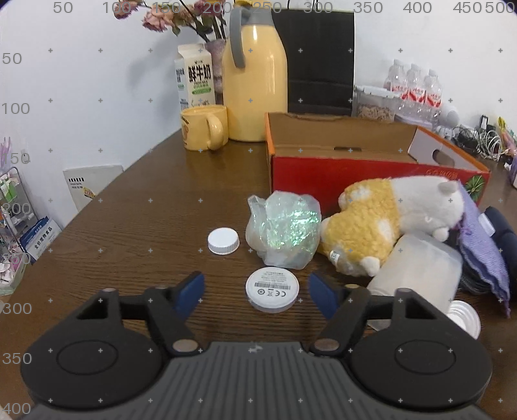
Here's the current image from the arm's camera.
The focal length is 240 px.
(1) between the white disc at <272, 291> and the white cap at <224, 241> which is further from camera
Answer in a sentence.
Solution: Seen from the camera, of the white disc at <272, 291> and the white cap at <224, 241> the further one is the white cap.
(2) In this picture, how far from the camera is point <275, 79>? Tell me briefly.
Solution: From the lens, point <275, 79> is about 42.4 centimeters away.
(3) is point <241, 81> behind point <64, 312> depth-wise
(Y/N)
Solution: Y
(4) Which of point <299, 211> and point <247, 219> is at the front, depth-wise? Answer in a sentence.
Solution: Between point <299, 211> and point <247, 219>, the lens is nearest to point <299, 211>.
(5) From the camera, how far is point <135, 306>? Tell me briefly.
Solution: Point <135, 306> sits 8.4 centimeters from the camera.
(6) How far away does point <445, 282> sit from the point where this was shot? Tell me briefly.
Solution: Point <445, 282> has a depth from the camera of 12.9 centimeters.
